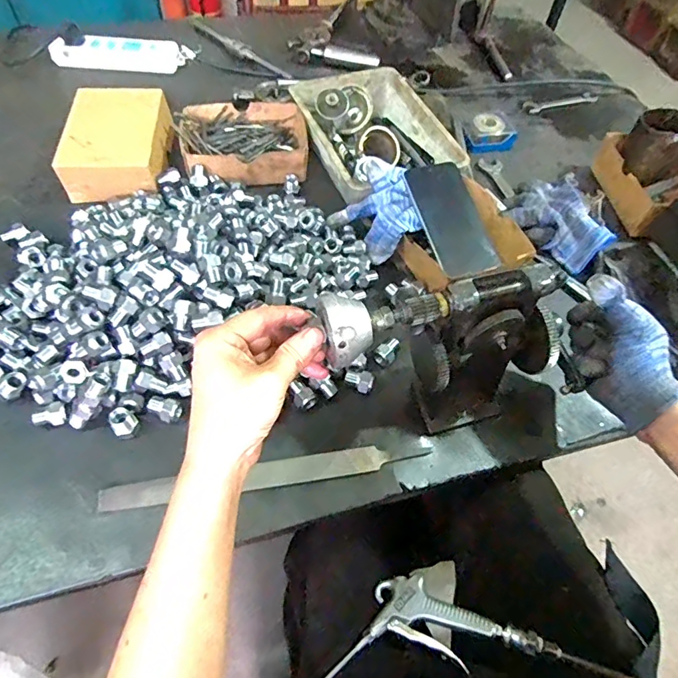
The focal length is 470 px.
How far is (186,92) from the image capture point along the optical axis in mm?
844

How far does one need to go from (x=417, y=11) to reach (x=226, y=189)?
1.912 feet

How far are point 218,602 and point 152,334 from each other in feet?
0.841

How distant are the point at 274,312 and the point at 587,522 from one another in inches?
39.62

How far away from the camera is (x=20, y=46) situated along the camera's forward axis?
2.675 ft

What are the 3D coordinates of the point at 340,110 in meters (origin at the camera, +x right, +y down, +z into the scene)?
(0.002, -0.331, 0.688)

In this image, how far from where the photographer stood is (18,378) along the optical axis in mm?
453

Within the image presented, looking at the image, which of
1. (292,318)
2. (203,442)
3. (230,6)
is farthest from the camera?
(230,6)

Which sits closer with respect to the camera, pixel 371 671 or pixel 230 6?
pixel 371 671

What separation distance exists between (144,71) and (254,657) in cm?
105.7

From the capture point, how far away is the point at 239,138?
2.226 feet

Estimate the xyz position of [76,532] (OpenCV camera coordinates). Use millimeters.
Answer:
(-224, 165, 405)

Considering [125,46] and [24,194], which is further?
[125,46]

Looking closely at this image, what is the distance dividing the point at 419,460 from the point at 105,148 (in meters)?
0.546

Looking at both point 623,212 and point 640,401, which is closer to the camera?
point 640,401

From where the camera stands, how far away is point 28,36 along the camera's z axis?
0.828 m

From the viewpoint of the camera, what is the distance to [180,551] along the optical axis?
10.58 inches

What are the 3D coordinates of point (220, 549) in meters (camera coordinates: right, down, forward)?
(-0.070, 0.125, 0.281)

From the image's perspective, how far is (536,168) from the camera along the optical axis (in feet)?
2.448

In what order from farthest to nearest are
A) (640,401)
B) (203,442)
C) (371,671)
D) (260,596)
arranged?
(260,596) > (371,671) > (640,401) > (203,442)

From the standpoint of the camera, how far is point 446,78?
2.807 feet

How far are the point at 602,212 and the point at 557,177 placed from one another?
0.328ft

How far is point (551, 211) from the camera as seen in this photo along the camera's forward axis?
611 mm
